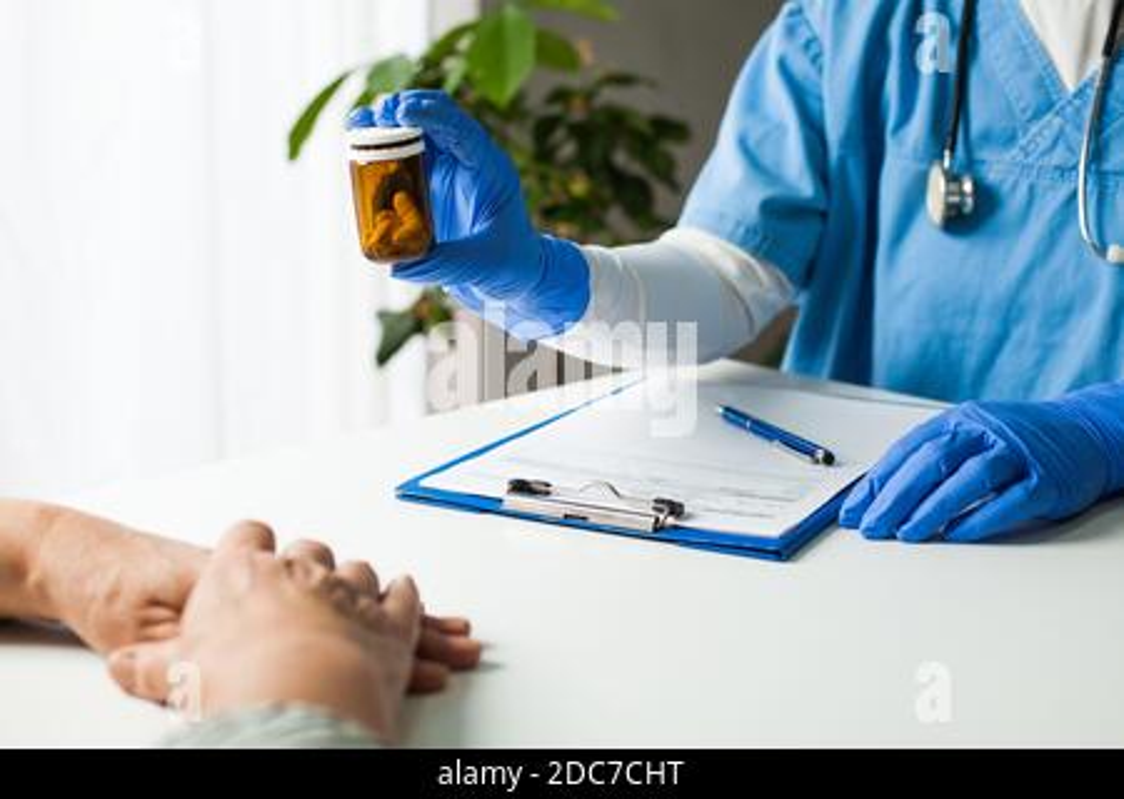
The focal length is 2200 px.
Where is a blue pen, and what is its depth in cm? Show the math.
Position in the image: (778, 435)
Endpoints: (718, 408), (833, 463)
Size in the image = sqrt((833 - 718)^2 + (463 - 408)^2) = 127 px
Physical size: about 7.6 cm
Depth = focal length * physical size / size in the image = 2200 * 7.6 / 127 = 131.7 cm
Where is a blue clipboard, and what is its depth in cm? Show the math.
Position in the image: (660, 538)
Endpoints: (405, 483), (815, 538)
Size in the image = sqrt((815 - 405)^2 + (538 - 483)^2) = 414 px
Physical size: about 21.9 cm
Depth = focal length * physical size / size in the image = 2200 * 21.9 / 414 = 116.4 cm
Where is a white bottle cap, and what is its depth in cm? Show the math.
Position in the image: (385, 143)
Endpoints: (348, 146), (423, 141)
Size in the image = sqrt((423 - 348)^2 + (146 - 141)^2) = 75 px
Physical size: about 4.0 cm
Depth = focal length * physical size / size in the image = 2200 * 4.0 / 75 = 117.3 cm
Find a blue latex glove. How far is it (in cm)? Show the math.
Position in the image: (485, 223)
Endpoints: (400, 93), (555, 333)
Size in the image = sqrt((555 - 400)^2 + (333 - 93)^2) = 286 px
Physical size: about 17.7 cm
Depth = focal length * physical size / size in the image = 2200 * 17.7 / 286 = 136.2 cm
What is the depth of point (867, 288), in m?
1.649
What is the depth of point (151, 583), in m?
1.045
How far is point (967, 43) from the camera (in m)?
1.534
